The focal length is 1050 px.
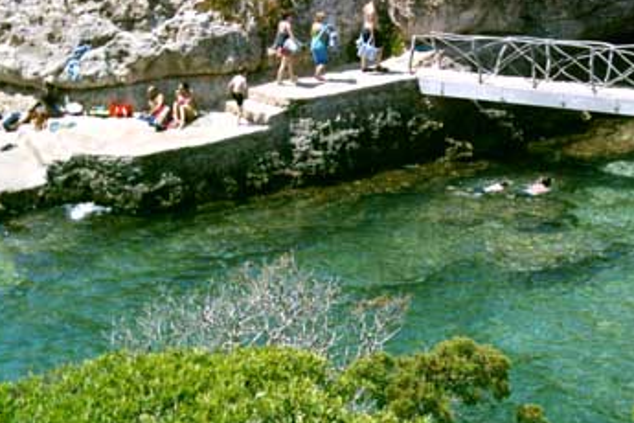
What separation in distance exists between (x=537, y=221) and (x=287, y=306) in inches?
328

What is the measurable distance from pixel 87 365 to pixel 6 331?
689 centimetres

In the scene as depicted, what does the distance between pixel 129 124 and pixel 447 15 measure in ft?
25.6

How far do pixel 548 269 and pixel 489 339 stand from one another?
2.97m

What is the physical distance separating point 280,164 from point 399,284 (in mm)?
5921

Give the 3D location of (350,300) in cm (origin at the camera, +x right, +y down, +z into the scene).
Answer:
(52, 140, 1654)

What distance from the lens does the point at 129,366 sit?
9400 millimetres

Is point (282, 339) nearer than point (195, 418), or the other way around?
point (195, 418)

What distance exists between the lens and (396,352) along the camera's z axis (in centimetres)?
1493

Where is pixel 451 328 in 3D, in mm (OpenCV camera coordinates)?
(2011, 1752, 15704)

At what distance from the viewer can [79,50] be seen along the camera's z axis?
24208 millimetres

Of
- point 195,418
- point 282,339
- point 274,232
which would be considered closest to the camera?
point 195,418

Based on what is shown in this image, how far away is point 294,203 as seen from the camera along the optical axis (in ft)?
70.7

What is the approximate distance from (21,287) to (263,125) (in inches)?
262

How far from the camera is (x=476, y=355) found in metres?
10.1

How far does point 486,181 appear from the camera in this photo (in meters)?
22.6

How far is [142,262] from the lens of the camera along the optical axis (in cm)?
1866

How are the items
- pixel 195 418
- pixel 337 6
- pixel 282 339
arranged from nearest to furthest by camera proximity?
pixel 195 418
pixel 282 339
pixel 337 6

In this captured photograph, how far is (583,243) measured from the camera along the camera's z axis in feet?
61.8

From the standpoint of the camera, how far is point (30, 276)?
713 inches

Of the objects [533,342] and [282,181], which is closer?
[533,342]

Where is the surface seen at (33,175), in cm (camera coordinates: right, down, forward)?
(-562, -72, 2156)

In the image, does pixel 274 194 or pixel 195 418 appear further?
pixel 274 194
